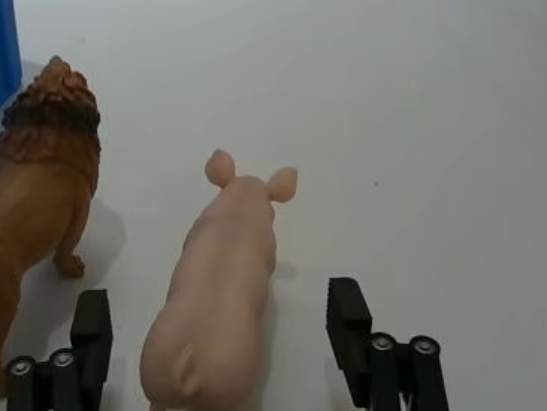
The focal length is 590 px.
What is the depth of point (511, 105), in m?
0.317
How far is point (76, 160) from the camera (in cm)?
18.9
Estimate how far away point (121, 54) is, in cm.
33.6
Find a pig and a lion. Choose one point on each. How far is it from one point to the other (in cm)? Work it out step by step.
Pig: at (202, 353), depth ≈ 15.3 cm
Lion: at (30, 215), depth ≈ 17.3 cm
Difference across the image ≈ 6.1 cm
Depth difference = 17.3 - 15.3 = 2.0 cm
Distance = sqrt(difference across the image^2 + depth difference^2) = sqrt(6.1^2 + 2.0^2) = 6.4 cm
